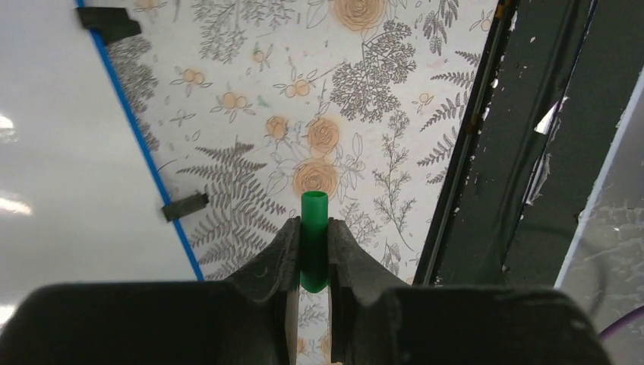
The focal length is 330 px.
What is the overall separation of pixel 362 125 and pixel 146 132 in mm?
182

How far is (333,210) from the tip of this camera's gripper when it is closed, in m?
0.15

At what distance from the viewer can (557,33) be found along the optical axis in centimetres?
26.3

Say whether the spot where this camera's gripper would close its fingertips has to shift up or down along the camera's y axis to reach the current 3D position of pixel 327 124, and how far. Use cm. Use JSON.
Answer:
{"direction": "up", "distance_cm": 7.1}

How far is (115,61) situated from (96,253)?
0.15 m

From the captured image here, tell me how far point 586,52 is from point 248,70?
27.7cm

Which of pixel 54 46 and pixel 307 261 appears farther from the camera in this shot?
pixel 54 46

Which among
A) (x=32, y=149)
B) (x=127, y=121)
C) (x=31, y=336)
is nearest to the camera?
(x=31, y=336)

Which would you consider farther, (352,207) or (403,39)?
(352,207)

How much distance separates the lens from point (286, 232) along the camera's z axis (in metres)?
0.12

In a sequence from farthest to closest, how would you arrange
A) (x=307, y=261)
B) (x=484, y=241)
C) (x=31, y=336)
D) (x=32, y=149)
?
(x=484, y=241) → (x=32, y=149) → (x=307, y=261) → (x=31, y=336)

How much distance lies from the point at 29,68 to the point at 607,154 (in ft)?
1.47

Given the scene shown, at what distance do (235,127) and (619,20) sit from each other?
322 millimetres

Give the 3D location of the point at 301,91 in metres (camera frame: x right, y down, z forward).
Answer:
(-0.018, -0.078, 0.269)

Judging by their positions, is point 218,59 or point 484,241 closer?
point 218,59

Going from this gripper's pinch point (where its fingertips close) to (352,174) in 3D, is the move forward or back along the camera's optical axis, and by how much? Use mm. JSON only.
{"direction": "forward", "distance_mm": 140}

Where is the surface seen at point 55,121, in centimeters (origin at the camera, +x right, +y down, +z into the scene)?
(-17.5, -4.2, 21.1)

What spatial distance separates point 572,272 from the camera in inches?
12.63

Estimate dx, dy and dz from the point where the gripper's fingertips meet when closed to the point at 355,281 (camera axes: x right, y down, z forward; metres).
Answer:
(0.010, 0.004, -0.071)

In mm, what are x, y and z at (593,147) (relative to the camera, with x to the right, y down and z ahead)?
(240, -35, 287)

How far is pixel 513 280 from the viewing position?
12.50 inches

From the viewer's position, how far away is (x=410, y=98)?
274 millimetres

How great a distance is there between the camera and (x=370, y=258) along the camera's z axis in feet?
0.32

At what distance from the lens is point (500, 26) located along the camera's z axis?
0.26m

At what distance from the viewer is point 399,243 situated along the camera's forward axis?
30.9cm

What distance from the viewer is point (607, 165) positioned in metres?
0.29

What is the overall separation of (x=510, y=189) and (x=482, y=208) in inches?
1.19
